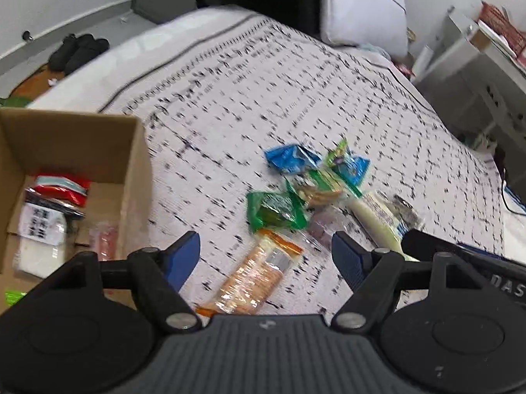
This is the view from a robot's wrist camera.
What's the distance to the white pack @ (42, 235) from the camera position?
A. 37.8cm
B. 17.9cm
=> B.
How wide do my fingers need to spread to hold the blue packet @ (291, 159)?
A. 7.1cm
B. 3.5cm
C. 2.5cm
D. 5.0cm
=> B.
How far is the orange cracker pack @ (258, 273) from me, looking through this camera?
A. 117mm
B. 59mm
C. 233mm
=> C.
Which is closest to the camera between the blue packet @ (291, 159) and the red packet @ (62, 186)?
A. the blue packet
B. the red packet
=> B.
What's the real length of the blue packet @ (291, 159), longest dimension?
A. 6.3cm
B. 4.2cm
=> A.
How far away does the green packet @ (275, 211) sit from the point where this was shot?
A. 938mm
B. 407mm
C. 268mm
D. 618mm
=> C.
